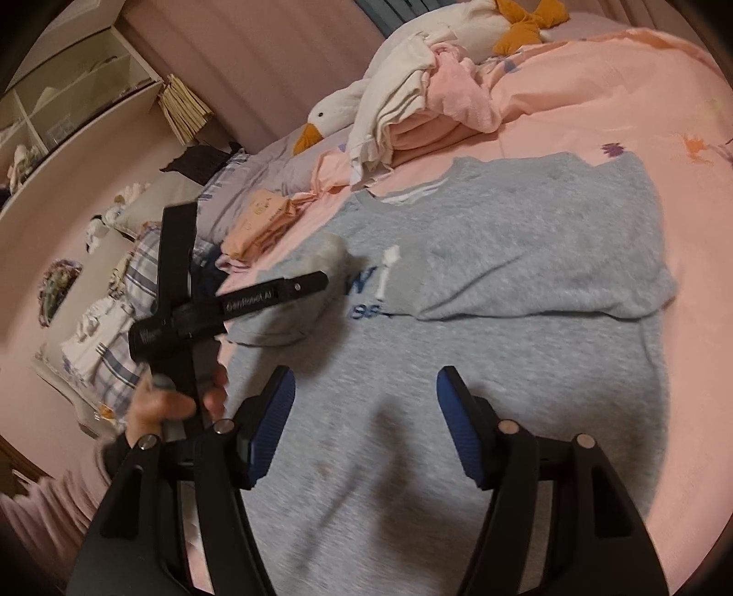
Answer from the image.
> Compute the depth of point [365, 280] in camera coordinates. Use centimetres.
28
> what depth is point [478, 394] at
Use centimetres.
14
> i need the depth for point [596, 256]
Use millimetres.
128
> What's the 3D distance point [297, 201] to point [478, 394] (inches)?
23
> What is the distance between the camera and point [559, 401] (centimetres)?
11
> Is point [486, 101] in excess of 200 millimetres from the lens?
yes
